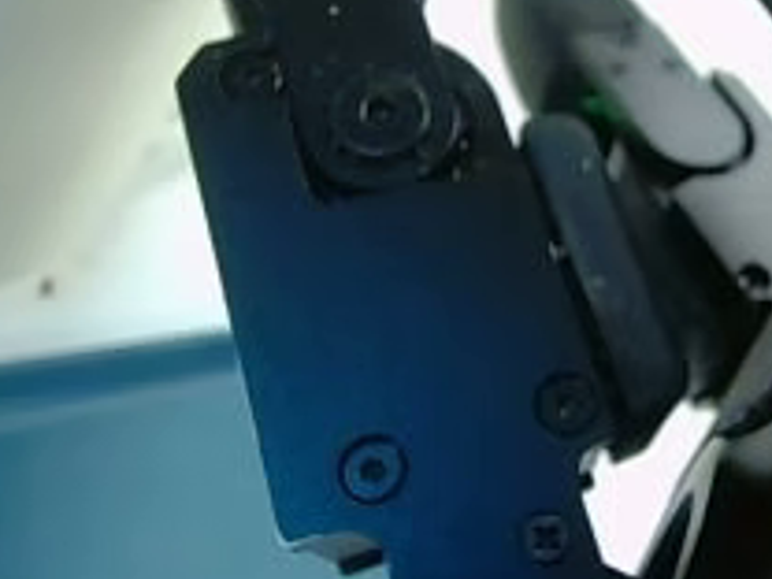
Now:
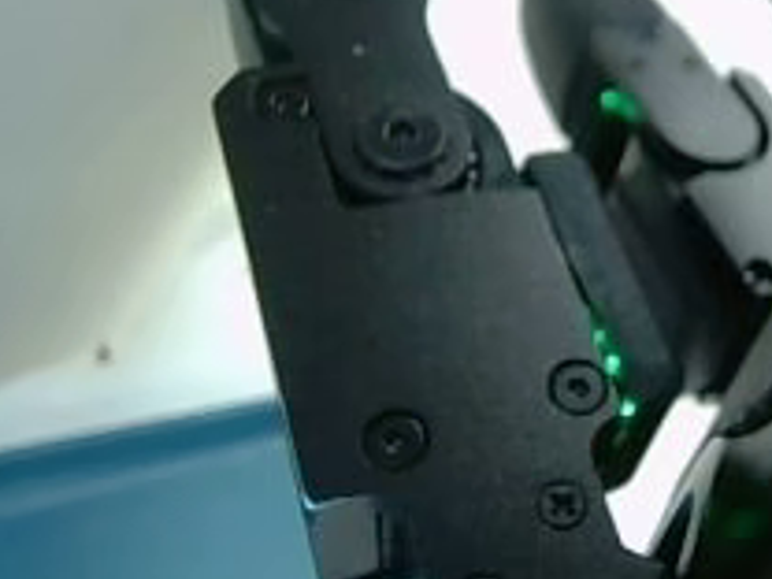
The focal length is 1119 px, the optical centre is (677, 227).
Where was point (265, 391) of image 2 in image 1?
[223, 327]
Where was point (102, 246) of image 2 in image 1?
[33, 145]
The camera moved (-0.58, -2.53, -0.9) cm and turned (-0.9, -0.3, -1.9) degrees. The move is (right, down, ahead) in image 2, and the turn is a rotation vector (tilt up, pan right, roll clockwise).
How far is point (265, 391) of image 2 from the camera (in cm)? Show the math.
In image 1: (223, 327)
Lens distortion: small
With the camera's turn undone = (223, 327) rotated by (0.9, 0.3, 1.9) degrees = (228, 294)
Disparity in y = 294 - 391 = -97 px
Pixels from centre = 294 - 227 = 67 px
Depth = (focal length * move down - pixels from centre * move ahead) / disparity = (1119 * (-2.53) - 67 * (-0.9)) / (-97) = (-2831.07 - (-60.3)) / (-97) = -2770.77 / (-97) = 28.6 cm
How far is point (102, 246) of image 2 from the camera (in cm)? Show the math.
In image 1: (33, 145)
Lens distortion: small
With the camera's turn undone = (33, 145) rotated by (0.9, 0.3, 1.9) degrees = (43, 106)
Disparity in y = 106 - 246 = -140 px
Pixels from centre = 106 - 227 = -121 px
Depth = (focal length * move down - pixels from centre * move ahead) / disparity = (1119 * (-2.53) - (-121) * (-0.9)) / (-140) = (-2831.07 - 108.9) / (-140) = -2939.97 / (-140) = 21.0 cm
